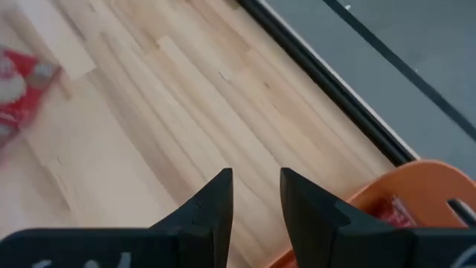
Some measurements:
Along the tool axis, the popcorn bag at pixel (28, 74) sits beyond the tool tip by 0.266 metres.
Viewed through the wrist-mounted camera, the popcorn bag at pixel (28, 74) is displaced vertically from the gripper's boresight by 0.016 metres up.
